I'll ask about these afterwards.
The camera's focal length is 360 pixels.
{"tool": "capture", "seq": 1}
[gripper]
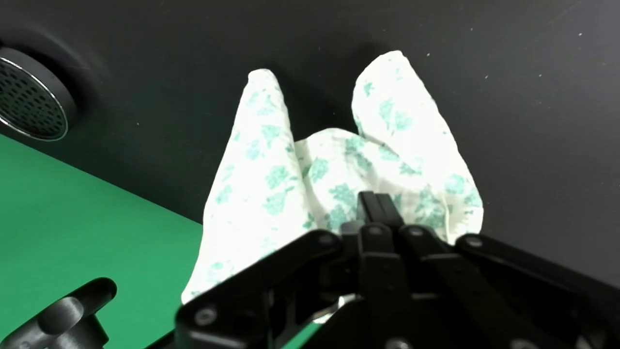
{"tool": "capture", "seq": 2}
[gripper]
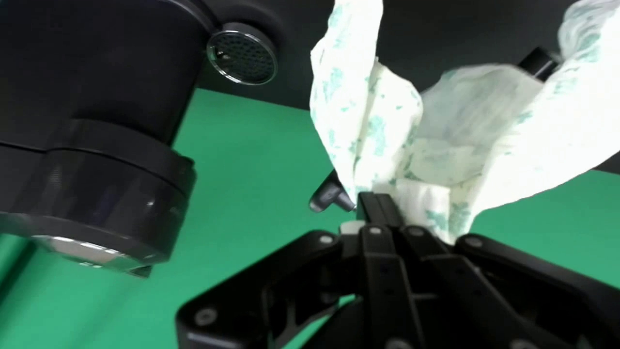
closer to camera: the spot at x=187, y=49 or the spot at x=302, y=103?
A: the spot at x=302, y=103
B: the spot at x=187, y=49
B
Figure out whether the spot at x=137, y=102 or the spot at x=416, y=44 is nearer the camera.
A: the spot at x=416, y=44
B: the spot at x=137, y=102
B
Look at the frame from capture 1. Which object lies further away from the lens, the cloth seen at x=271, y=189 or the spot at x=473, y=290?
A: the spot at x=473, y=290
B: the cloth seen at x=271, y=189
B
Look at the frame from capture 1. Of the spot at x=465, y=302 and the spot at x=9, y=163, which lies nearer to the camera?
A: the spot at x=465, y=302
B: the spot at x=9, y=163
A
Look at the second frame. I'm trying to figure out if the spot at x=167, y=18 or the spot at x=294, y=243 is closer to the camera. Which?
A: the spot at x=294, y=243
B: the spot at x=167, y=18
A
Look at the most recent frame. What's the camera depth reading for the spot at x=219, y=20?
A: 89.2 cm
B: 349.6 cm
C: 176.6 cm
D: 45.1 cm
D
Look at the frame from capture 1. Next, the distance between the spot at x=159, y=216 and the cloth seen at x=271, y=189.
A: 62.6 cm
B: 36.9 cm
B
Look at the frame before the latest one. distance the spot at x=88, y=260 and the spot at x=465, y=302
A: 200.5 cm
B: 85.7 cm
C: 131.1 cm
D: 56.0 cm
D
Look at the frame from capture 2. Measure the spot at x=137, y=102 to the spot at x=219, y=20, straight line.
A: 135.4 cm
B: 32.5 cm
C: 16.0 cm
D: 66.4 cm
C
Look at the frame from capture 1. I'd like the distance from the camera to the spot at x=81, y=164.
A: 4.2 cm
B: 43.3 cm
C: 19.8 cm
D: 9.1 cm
B
